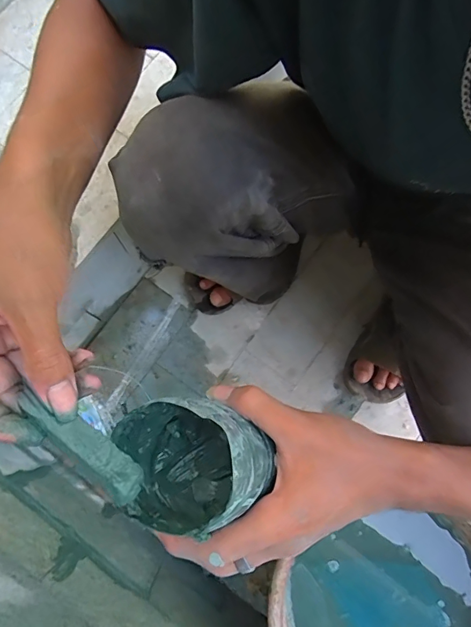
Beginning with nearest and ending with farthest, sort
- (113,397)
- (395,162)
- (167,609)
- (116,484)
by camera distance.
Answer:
(116,484) < (395,162) < (167,609) < (113,397)

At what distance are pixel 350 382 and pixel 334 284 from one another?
0.540 feet

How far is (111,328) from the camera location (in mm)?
674

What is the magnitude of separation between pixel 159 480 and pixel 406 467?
16.0 centimetres

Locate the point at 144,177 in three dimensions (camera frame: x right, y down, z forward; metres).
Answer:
(-0.062, -0.093, 0.293)

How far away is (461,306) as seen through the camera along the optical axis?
35.6 cm

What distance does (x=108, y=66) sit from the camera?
0.321 m

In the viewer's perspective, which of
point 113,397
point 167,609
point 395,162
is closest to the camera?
point 395,162

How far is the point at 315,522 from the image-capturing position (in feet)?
0.789

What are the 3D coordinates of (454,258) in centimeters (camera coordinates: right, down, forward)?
(20.5, -5.1, 40.1)

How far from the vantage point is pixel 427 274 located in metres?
0.407

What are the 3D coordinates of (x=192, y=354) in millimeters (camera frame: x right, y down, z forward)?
(-69, 66, 687)

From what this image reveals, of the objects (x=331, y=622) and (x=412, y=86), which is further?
(x=331, y=622)

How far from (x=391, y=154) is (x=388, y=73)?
0.252ft

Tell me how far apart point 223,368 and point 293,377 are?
111 mm

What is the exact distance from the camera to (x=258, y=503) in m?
0.244

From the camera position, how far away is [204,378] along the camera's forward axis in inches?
26.90

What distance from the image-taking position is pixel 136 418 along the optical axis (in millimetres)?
270

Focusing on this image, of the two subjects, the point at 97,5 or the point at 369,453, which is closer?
the point at 369,453

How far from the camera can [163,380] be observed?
683 millimetres

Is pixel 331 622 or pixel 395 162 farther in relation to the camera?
pixel 331 622

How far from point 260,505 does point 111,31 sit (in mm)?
353

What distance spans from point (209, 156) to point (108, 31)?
0.471ft
